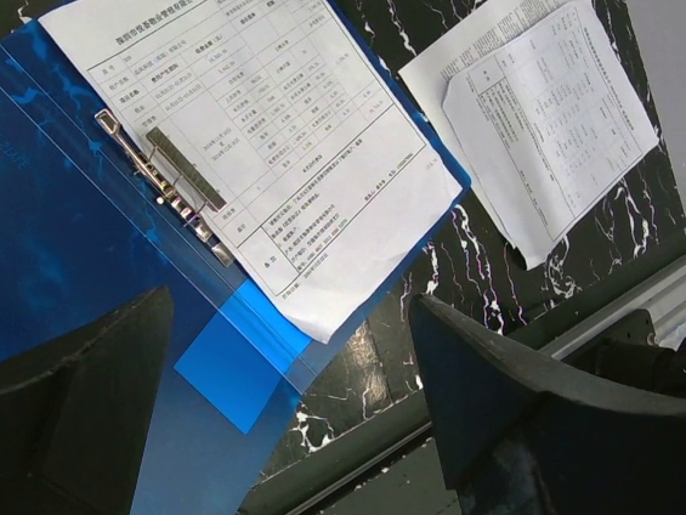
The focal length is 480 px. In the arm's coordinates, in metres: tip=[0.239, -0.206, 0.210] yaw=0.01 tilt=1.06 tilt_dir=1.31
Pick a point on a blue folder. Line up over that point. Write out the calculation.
Blue folder: at (37, 231)
Where the gripper would land: (170, 302)
Error right in the picture: about -0.085 m
Error up in the picture: about 0.044 m
Picture right, in the arm's axes = (cos(yaw), sin(yaw)) = (cos(0.01), sin(0.01)) = (1.000, 0.010)
Picture up, in the arm's axes = (-sin(yaw), cos(yaw)) = (-0.010, 1.000)
Move = error right * picture right + error up * picture up = -0.085 * (1.000, 0.010) + 0.044 * (-0.010, 1.000) = (-0.085, 0.043) m
Goal = tip + move = (0.239, -0.206) + (-0.085, 0.043) = (0.154, -0.163) m
Length of the move = sqrt((-0.085)^2 + 0.043^2) = 0.095 m
Lined up to begin with (within 0.02 m)? 0.095 >= 0.02, so no
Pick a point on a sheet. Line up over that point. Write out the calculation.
Sheet: at (222, 52)
Where the gripper would land: (170, 302)
Error right in the picture: about 0.028 m
Error up in the picture: about 0.188 m
Picture right, in the arm's axes = (cos(yaw), sin(yaw)) = (cos(0.01), sin(0.01)) = (1.000, 0.010)
Picture up, in the arm's axes = (-sin(yaw), cos(yaw)) = (-0.010, 1.000)
Move = error right * picture right + error up * picture up = 0.028 * (1.000, 0.010) + 0.188 * (-0.010, 1.000) = (0.026, 0.188) m
Goal = tip + move = (0.239, -0.206) + (0.026, 0.188) = (0.265, -0.018) m
Length of the move = sqrt(0.026^2 + 0.188^2) = 0.190 m
Lined up to begin with (within 0.02 m)? 0.190 >= 0.02, so no
